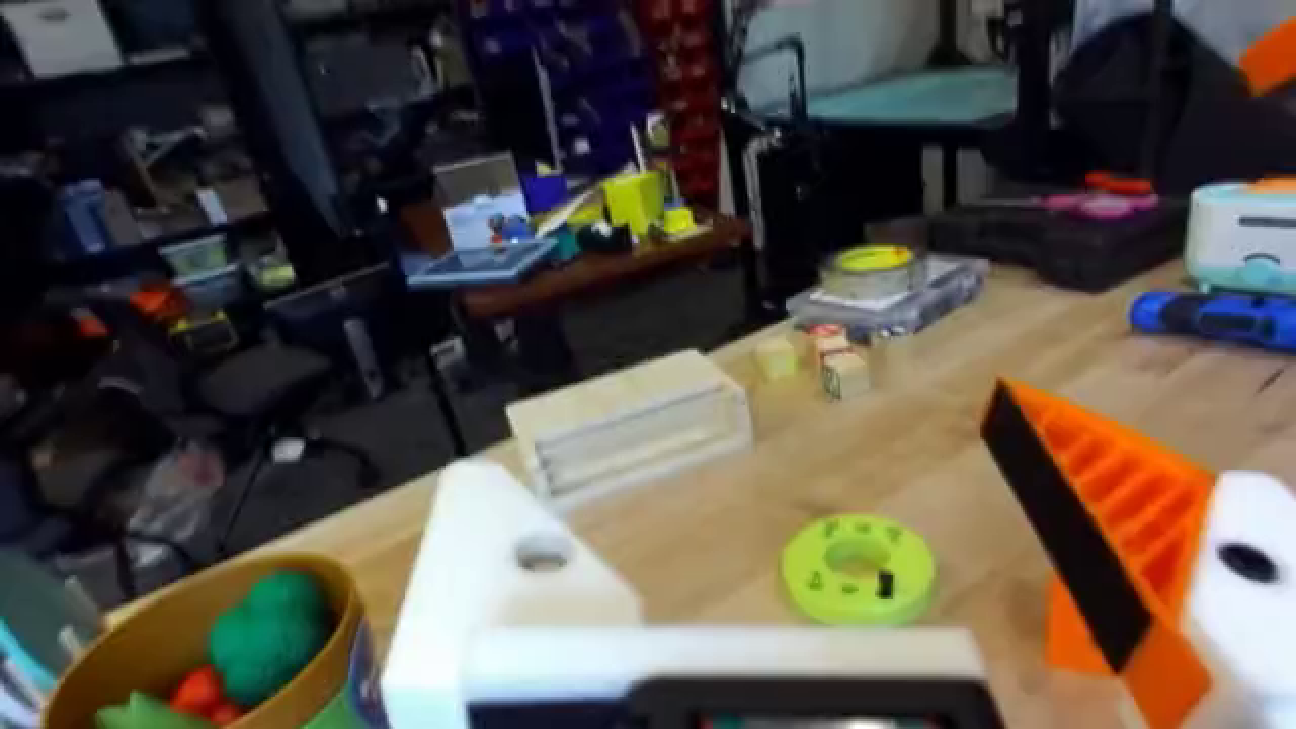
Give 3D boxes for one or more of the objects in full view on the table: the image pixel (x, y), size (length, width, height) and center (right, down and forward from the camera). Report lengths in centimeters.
- lime green ring: [867, 570]; [8.3, 8.1, 2.5]; [12.5, 12.6, 43.9] cm

